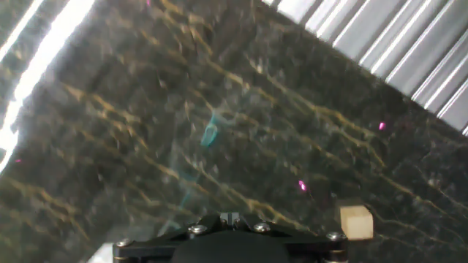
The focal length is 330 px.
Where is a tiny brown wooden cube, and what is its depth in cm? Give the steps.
Pixel: (357, 220)
Opposite edges: (355, 205), (358, 240)
Apparent size = sqrt((358 - 355)**2 + (240 - 205)**2) = 35 px
True size ~ 4.0 cm
Distance from the camera = focal length * true size / apparent size = 330 * 4.0 / 35 = 37.7 cm
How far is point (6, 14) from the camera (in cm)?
36.1
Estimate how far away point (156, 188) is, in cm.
40.5
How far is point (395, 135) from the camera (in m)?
0.368
